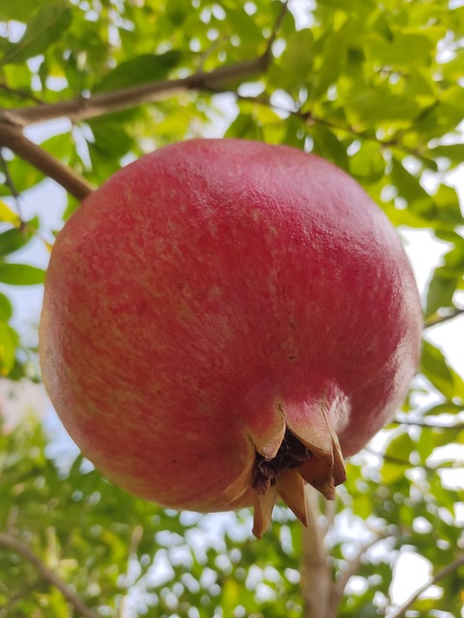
> Estimate the pomegranate's real width, not how big it looks in the image.
0.093 m
> What depth does the camera see the pomegranate at?
0.215 m
